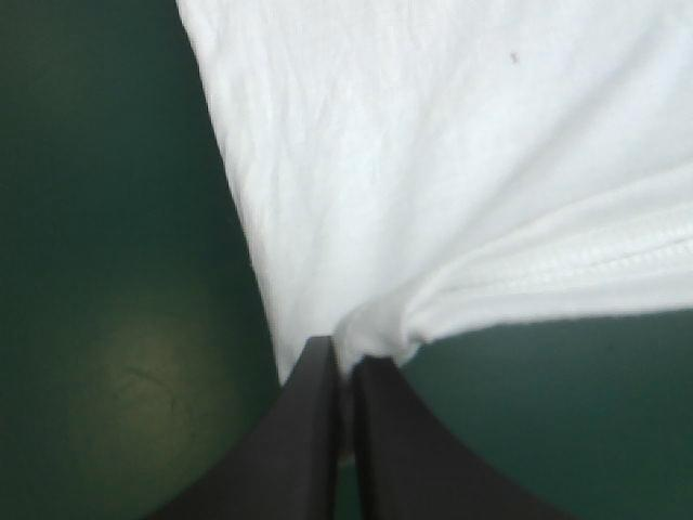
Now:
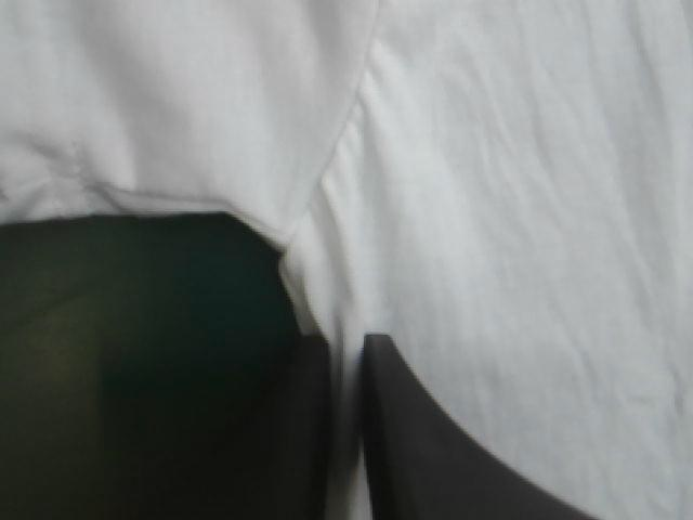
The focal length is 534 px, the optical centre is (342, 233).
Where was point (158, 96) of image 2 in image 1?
out of view
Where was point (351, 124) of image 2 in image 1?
out of view
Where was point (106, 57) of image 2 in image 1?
out of view
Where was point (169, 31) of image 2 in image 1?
out of view
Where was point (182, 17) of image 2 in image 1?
out of view
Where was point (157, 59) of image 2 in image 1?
out of view
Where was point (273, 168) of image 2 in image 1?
out of view
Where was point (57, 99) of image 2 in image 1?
out of view
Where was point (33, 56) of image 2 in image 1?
out of view
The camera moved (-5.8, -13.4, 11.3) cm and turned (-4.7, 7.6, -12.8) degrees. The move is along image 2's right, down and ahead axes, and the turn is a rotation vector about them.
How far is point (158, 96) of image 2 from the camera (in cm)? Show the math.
Same point in image 1: out of view, so can't triangulate
Depth by eye ≈ 11.6 cm
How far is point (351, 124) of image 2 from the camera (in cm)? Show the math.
Same point in image 1: out of view, so can't triangulate
Depth by eye ≈ 12.4 cm
